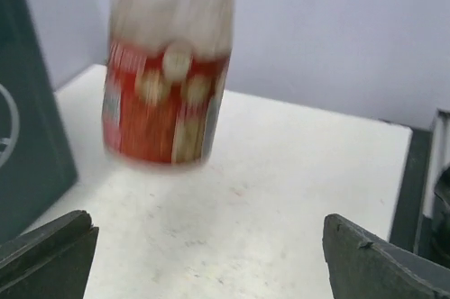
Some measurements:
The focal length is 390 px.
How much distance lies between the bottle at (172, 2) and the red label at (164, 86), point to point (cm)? approx 3.3 cm
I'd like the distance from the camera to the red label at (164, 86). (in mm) I'd estimate 166 mm.
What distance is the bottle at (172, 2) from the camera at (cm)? The depth is 15.6 cm.
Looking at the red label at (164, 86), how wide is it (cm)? It's about 5.3 cm across.
